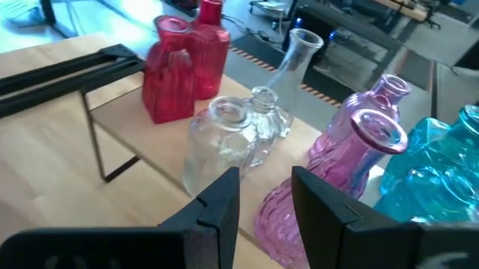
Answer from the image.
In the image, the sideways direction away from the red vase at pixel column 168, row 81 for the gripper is right.
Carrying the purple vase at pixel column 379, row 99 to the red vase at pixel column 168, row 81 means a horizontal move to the left in the frame.
